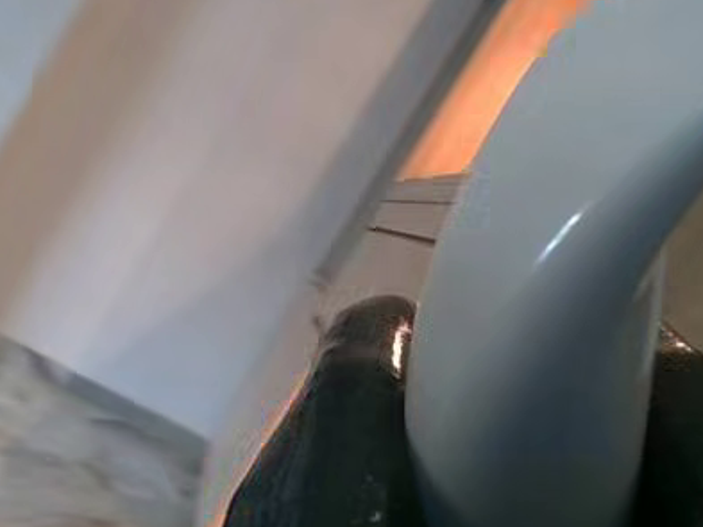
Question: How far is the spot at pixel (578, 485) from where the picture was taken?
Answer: It's roughly 5.7 cm from the lens.

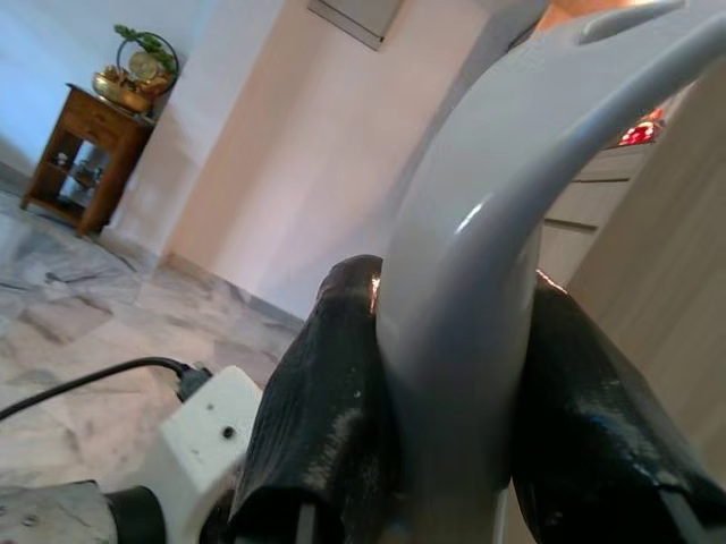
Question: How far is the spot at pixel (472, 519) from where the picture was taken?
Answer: It's roughly 7.0 cm from the lens.

